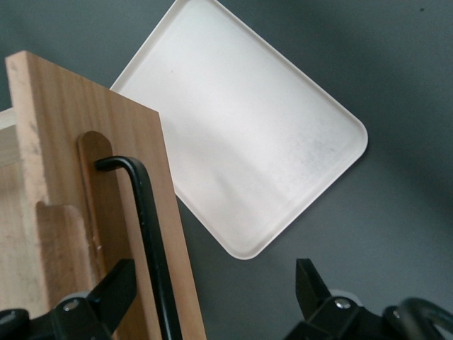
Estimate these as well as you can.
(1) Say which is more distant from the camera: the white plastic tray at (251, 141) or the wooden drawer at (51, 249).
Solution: The white plastic tray
